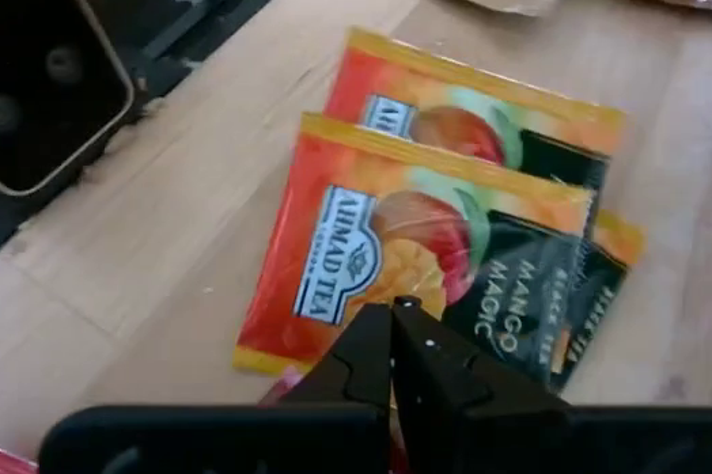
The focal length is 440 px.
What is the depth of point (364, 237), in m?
0.105
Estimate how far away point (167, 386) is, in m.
0.105
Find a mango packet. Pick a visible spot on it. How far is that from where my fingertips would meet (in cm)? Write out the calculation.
Where the fingertips would meet: pixel (389, 315), depth ≈ 10.9 cm
Mango packet: pixel (412, 220), depth ≈ 10.5 cm
Ahead = object depth − fingertip depth = 10.5 − 10.9 = -0.4 cm
Right of the fingertips ≈ 0.5 cm
Down from the fingertips ≈ -2.3 cm
Distance = √(ahead² + right² + down²) = √((-0.4)² + 0.5² + (-2.3)²) = 2.4 cm
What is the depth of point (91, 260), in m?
0.115
